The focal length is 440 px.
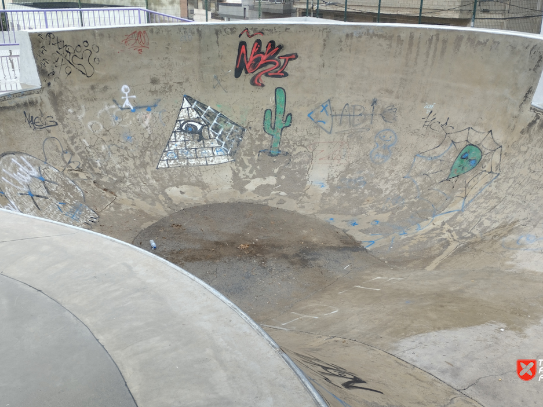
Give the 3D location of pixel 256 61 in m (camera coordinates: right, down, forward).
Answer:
(-0.36, -3.36, 10.44)

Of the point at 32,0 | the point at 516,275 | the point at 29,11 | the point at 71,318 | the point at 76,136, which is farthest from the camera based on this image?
the point at 32,0

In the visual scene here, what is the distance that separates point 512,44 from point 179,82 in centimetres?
685

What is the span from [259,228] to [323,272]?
5.91 ft

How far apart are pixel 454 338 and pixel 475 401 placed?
0.91 meters

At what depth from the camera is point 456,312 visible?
17.3 ft

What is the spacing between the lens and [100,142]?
9512 millimetres

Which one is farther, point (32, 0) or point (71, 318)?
point (32, 0)

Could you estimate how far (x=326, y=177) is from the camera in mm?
9883

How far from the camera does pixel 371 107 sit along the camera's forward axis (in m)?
10.1

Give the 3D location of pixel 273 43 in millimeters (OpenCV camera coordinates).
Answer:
(32, -3754, 10350)

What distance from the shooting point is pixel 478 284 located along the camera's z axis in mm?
5947

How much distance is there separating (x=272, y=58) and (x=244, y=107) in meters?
1.32

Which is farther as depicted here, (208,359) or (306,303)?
(306,303)

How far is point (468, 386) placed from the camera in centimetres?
417

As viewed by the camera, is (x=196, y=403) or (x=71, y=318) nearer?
(x=196, y=403)

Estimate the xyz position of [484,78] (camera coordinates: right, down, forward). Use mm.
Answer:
(4024, -2376, 8648)

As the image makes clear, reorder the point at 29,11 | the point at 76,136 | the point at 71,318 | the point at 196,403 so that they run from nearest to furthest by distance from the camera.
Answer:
the point at 196,403 → the point at 71,318 → the point at 76,136 → the point at 29,11

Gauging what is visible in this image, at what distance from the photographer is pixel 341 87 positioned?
1038 centimetres

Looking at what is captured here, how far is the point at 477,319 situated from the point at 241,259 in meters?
3.83

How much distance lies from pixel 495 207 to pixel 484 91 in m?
2.52

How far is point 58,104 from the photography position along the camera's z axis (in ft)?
30.3

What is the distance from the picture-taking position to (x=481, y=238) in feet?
23.4
